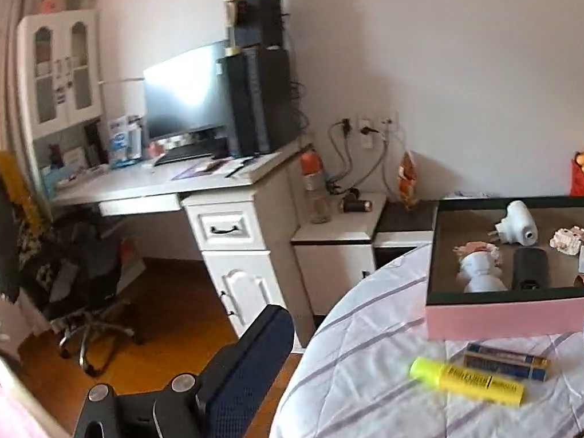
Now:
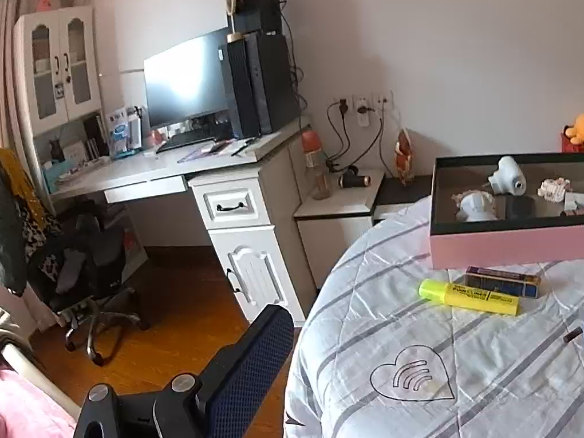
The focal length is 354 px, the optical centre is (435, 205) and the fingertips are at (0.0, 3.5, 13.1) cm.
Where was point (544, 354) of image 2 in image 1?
out of view
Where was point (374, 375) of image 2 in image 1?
out of view
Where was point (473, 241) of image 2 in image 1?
[474, 313]
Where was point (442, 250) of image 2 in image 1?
[439, 322]
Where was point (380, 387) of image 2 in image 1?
out of view
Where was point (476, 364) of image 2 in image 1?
out of view
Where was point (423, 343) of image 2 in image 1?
out of view
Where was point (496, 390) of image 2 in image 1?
out of view
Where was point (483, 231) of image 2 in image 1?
[486, 302]
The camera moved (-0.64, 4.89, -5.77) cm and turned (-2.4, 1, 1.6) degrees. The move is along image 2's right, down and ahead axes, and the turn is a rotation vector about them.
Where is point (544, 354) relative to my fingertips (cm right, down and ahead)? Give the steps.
Same point in image 1: out of view, so can't triangulate
Depth by eye ≈ 27.3 cm
Right of the camera ≈ 9.2 cm
Down from the camera ≈ 12.7 cm
Offset = (right, down, depth) - fingertips = (9.2, 12.7, 27.3) - (0.0, 3.5, 13.1) = (9.2, 9.2, 14.2) cm
Is that point where the fingertips would close? no
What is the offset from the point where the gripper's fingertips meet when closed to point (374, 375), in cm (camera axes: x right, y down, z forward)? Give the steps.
Same point in image 1: out of view, so can't triangulate
Depth by eye ≈ 26.6 cm
Right of the camera ≈ -5.1 cm
Down from the camera ≈ 14.1 cm
Offset = (right, down, depth) - fingertips = (-5.1, 14.1, 26.6) - (0.0, 3.5, 13.1) = (-5.1, 10.6, 13.5) cm
Is that point where the fingertips would close? no
